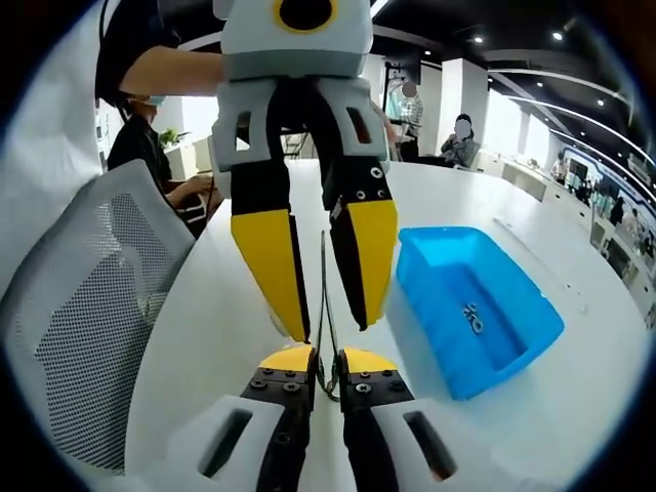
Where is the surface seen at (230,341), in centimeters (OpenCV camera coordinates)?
(-8.2, 7.5, 15.5)

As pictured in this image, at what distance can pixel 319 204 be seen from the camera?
0.379 meters

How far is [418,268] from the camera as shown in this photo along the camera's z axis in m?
0.176

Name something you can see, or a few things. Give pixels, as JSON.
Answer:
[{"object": "white mesh chair", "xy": [83, 309]}, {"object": "thin dark metal tweezers", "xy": [325, 297]}]

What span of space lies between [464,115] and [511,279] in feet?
8.201

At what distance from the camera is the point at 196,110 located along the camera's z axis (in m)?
3.000

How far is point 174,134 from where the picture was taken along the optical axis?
249.1 cm

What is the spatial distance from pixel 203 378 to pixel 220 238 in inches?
8.05

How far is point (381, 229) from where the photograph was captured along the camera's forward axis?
7.8 cm

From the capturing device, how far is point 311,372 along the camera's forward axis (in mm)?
85

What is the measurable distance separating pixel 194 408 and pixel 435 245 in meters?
0.271

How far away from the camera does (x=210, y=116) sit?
3175mm

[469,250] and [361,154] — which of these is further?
[469,250]

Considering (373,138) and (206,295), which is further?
(206,295)

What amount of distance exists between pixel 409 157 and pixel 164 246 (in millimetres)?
2501

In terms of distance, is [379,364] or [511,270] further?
[511,270]

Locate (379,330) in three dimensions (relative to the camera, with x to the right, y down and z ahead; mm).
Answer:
(43, 68, 171)

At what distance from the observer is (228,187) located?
0.245 feet
